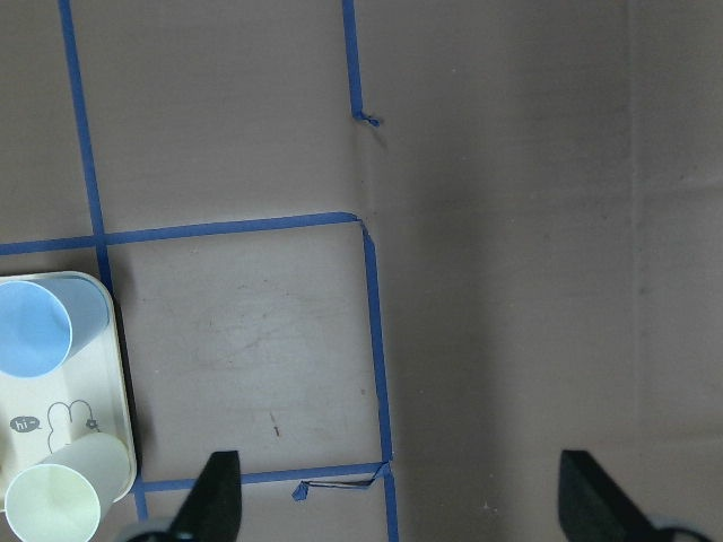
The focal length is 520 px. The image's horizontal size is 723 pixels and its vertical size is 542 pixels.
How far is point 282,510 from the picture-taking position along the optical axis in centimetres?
50.3

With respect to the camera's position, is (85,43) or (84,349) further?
(84,349)

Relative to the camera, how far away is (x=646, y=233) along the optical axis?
18.48 inches

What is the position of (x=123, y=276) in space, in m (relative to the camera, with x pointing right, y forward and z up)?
(-0.218, 0.475, -0.003)

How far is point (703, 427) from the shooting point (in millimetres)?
494

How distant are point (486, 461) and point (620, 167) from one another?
0.29 m

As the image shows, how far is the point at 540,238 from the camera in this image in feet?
1.54

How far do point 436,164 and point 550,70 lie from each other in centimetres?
12.5

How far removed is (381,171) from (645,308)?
0.892 ft

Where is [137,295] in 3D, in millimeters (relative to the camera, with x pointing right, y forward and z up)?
(-207, 477, -20)

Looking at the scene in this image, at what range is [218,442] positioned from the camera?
49.5cm

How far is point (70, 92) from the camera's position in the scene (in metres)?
0.45

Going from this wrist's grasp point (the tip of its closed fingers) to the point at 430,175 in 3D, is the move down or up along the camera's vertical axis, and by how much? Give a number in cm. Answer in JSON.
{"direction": "up", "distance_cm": 14.4}

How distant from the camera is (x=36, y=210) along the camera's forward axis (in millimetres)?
466

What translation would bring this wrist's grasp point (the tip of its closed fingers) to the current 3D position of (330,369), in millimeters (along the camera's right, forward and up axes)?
(-44, 325, -32)

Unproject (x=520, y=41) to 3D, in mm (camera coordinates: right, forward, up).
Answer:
(133, 447, 198)

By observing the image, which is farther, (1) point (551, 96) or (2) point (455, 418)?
(2) point (455, 418)

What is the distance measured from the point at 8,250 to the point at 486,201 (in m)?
0.43

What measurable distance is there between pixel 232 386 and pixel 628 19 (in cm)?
47.6

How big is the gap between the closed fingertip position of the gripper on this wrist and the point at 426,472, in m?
0.37

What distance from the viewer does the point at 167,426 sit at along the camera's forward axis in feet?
1.62

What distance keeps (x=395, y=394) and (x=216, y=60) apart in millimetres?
337

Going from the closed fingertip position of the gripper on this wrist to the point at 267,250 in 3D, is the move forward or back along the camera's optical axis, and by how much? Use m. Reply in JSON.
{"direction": "forward", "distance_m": 0.310}

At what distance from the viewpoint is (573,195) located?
46.5 centimetres
